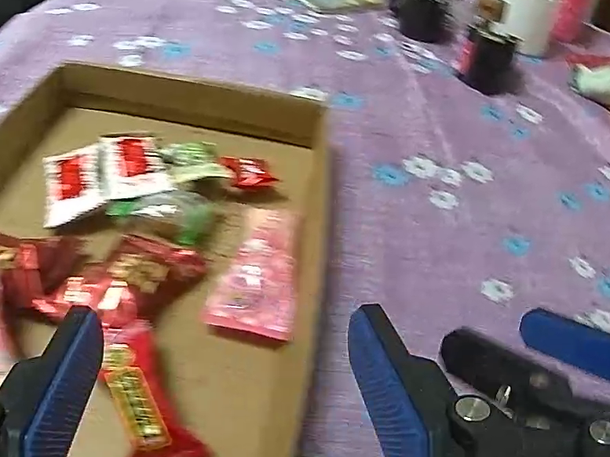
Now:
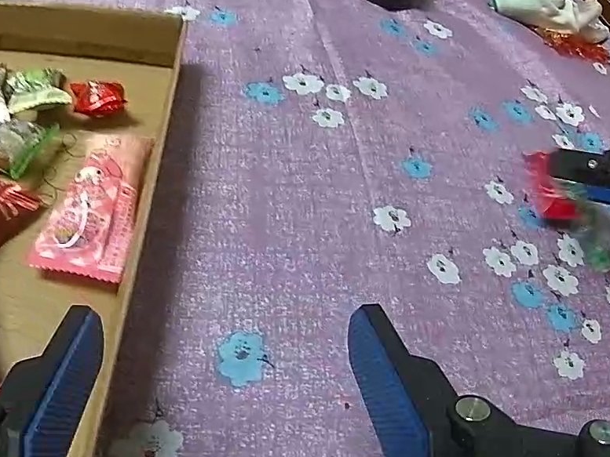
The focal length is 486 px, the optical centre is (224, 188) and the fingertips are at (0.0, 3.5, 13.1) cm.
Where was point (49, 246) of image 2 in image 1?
[222, 307]
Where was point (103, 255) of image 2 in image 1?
[272, 317]
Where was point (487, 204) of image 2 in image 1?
[573, 278]
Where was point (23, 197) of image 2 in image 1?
[192, 261]
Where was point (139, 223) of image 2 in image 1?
[304, 291]
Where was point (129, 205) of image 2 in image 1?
[292, 274]
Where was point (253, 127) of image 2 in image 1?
[384, 207]
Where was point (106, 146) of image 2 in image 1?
[269, 220]
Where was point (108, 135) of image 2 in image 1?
[263, 209]
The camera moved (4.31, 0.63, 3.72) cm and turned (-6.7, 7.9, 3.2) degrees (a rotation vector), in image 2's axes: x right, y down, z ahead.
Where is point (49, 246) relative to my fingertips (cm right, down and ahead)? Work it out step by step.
Match in image 1: (222, 307)
Lens distortion: too large to triangulate
Depth by eye ≈ 19.1 cm
Right of the camera ≈ -7.3 cm
Down from the camera ≈ 2.4 cm
From the fingertips = (right, down, depth) − fingertips = (-7.3, 2.4, 19.1) − (0.0, 3.5, 13.1) = (-7.3, -1.1, 6.0) cm
Between the fingers? no
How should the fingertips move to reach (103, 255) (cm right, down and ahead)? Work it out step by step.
Match in image 1: (272, 317)
Lens distortion: small
With the camera's turn undone = (272, 317) rotated by (6.7, -7.9, -3.2) degrees = (210, 256)
Shift in x = 210 − 103 = 107 px
Pixels from centre = 210 − 224 = -14 px
Depth = (focal length × move right − pixels from centre × move ahead) ÷ shift = (486 × 4.31 − (-14) × 3.72) ÷ 107 = (2094.66 − (-52.08)) ÷ 107 = 2146.74 ÷ 107 = 20.1 cm
Right of the camera ≈ -5.1 cm
Down from the camera ≈ 2.9 cm
From the fingertips = (right, down, depth) − fingertips = (-5.1, 2.9, 20.1) − (0.0, 3.5, 13.1) = (-5.1, -0.6, 7.0) cm
Between the fingers? no
